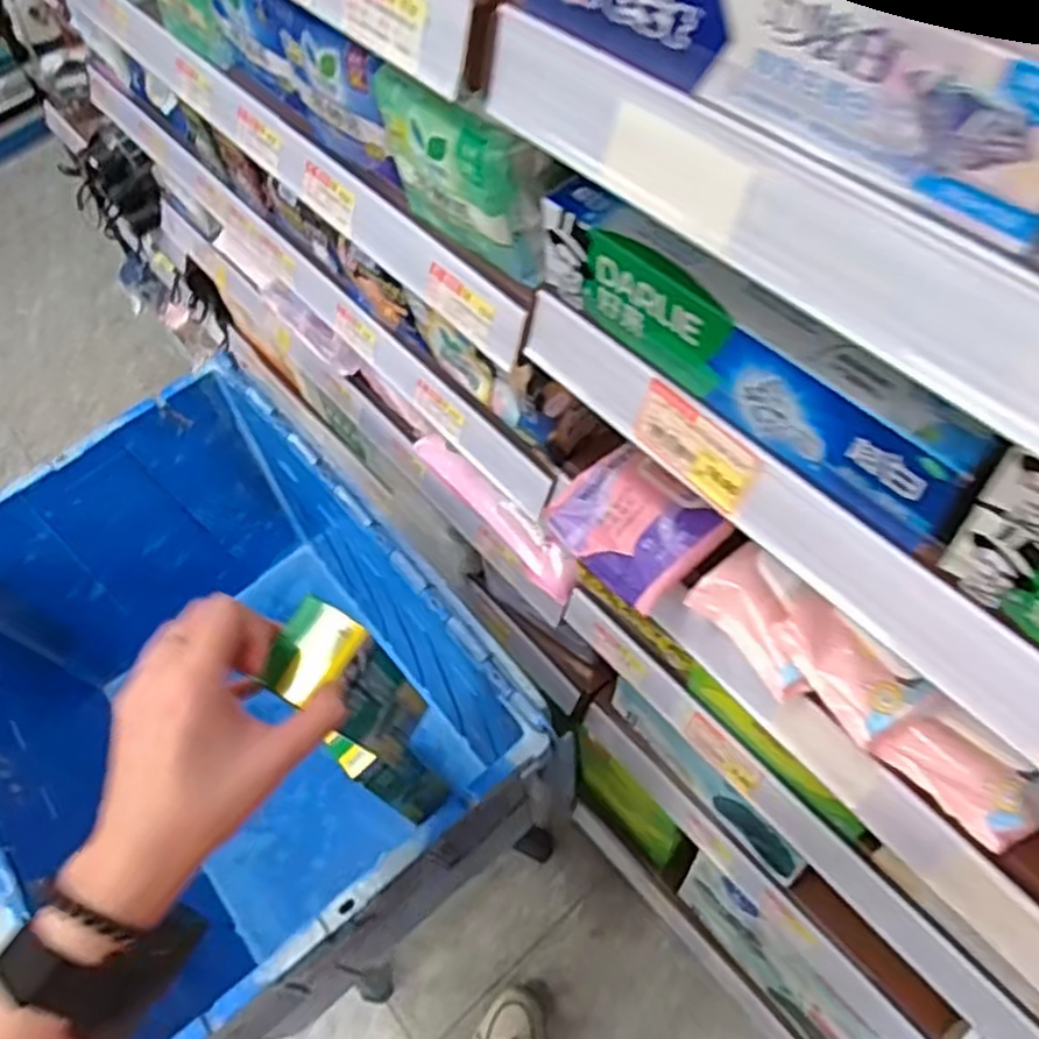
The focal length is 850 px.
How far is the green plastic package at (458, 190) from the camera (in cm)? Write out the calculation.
Opposite edges: (381, 66), (537, 286)
Real span ≈ 15.0 cm
Apparent span = √((537 - 381)² + (286 - 66)²) = 270 px
Depth = focal length · real span / apparent span = 850 · 15.0 / 270 = 47.2 cm
